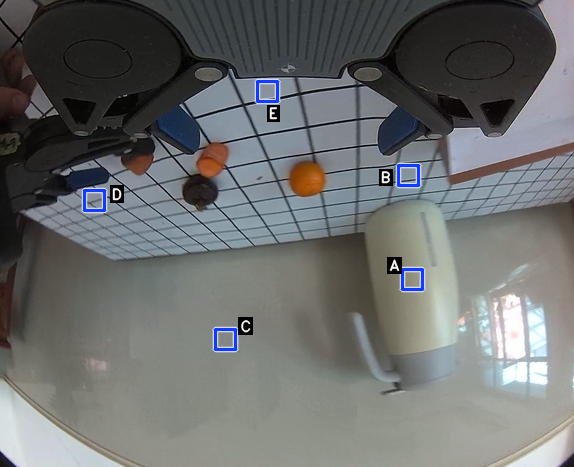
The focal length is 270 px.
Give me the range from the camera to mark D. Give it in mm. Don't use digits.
Three hundred twenty-six millimetres
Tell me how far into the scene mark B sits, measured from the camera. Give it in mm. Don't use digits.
Three hundred thirteen millimetres
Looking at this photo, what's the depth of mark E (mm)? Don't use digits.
One hundred ninety-four millimetres
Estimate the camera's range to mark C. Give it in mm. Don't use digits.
Four hundred ninety-eight millimetres
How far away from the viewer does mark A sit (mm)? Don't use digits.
Three hundred thirty-three millimetres
